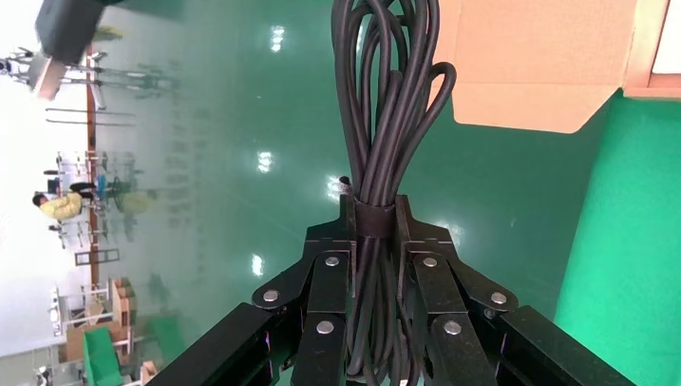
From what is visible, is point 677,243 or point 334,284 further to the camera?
point 677,243

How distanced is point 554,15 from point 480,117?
0.121m

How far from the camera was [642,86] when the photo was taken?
355 mm

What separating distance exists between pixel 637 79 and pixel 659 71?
0.019 m

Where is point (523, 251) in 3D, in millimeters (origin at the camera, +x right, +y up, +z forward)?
(212, -68, 469)

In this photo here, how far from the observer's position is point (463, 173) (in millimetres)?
527

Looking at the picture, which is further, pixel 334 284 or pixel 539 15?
pixel 539 15

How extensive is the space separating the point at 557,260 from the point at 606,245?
2.10 inches

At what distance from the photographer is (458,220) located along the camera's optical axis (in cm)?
53.7

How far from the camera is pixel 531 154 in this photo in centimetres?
45.6

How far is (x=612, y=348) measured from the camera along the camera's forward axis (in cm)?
40.1

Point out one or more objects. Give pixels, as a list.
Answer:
- data cable (387, 84)

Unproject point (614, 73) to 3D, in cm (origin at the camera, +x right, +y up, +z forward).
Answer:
(24.3, 10.6, 36.0)

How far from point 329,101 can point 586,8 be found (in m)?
0.450

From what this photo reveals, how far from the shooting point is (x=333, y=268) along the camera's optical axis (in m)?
0.119

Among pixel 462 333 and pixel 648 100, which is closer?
pixel 462 333

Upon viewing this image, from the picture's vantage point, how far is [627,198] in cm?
38.5

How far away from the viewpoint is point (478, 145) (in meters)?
0.509
